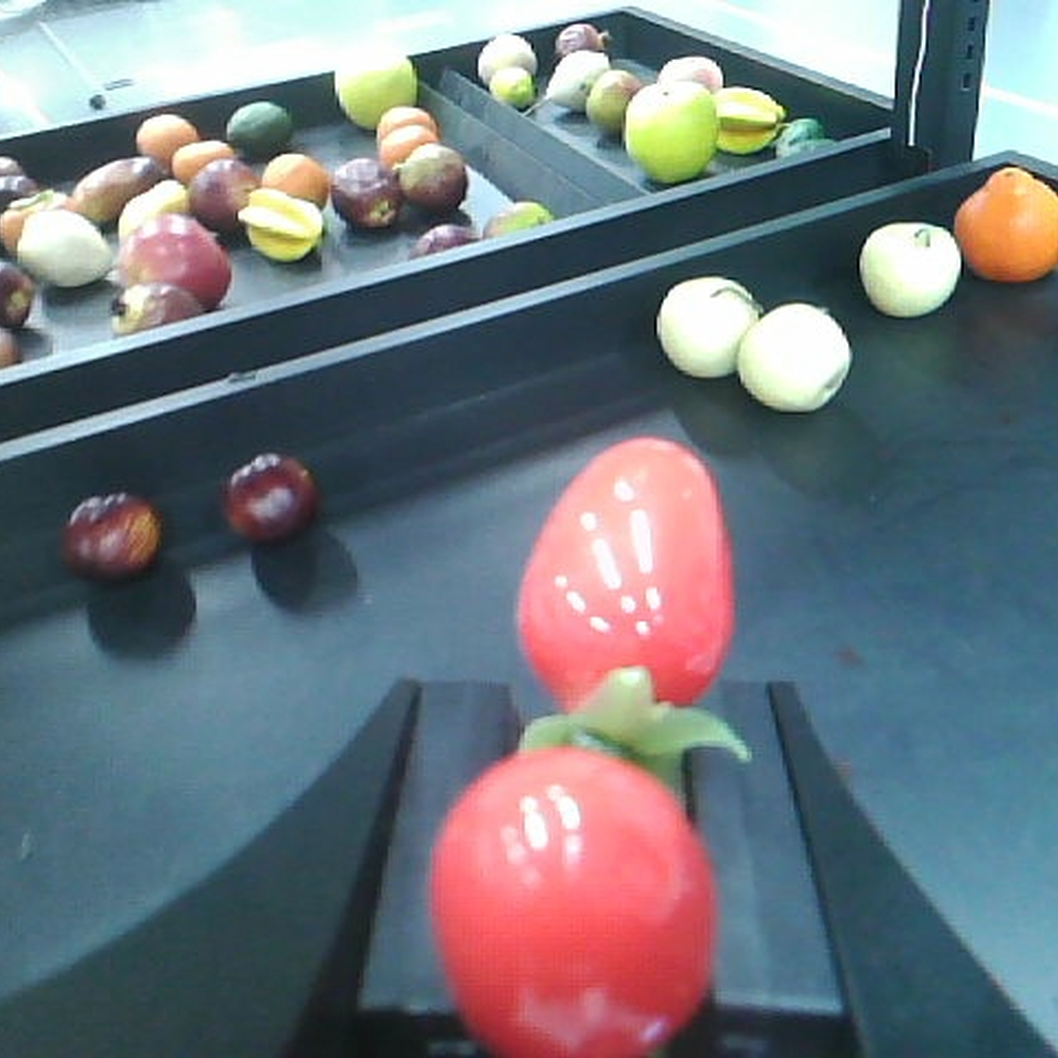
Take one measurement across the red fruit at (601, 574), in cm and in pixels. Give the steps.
Real span ≈ 2.6 cm
Opposite edges: (522, 579), (729, 567)
Span in pixels = √((729 − 522)² + (579 − 567)²) = 207 px
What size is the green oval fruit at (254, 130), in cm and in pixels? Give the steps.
Real span ≈ 8.0 cm
Opposite edges: (228, 130), (292, 130)
Span in pixels = 292 − 228 = 64 px
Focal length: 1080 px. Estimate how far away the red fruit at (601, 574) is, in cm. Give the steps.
Depth = focal length × real span ÷ span in pixels = 1080 × 2.6 ÷ 207 = 13.6 cm
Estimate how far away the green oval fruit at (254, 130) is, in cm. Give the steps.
Depth = focal length × real span ÷ span in pixels = 1080 × 8.0 ÷ 64 = 135.0 cm
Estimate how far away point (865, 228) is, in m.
1.00
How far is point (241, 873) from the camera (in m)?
0.09
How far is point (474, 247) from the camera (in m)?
0.98
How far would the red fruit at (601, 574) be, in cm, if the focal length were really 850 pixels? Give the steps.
Depth = focal length × real span ÷ span in pixels = 850 × 2.6 ÷ 207 = 10.7 cm
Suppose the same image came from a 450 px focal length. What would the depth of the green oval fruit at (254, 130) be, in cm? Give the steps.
Depth = focal length × real span ÷ span in pixels = 450 × 8.0 ÷ 64 = 56.2 cm
